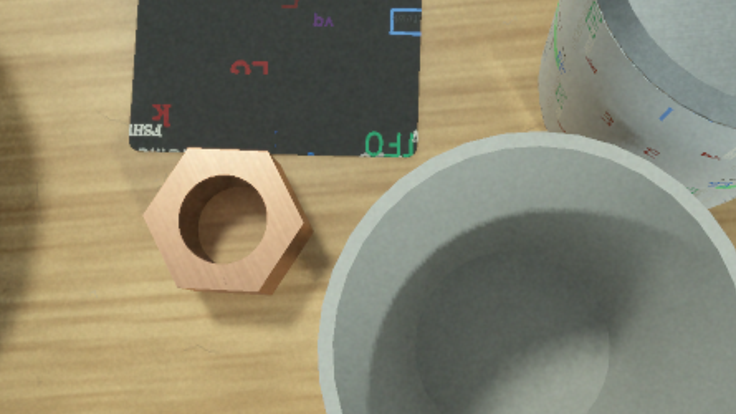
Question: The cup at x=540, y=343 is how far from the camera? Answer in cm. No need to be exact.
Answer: 27 cm.

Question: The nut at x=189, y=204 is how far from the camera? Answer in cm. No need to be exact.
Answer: 27 cm.

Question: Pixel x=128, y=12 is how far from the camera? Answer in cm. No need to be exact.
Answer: 30 cm.

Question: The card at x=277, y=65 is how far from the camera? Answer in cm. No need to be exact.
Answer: 29 cm.

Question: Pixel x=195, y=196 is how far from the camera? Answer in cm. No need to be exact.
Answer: 27 cm.

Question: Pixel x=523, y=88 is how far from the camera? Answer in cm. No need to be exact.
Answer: 28 cm.

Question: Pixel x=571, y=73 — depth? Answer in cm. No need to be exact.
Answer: 22 cm.

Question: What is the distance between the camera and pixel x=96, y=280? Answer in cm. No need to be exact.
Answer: 29 cm.

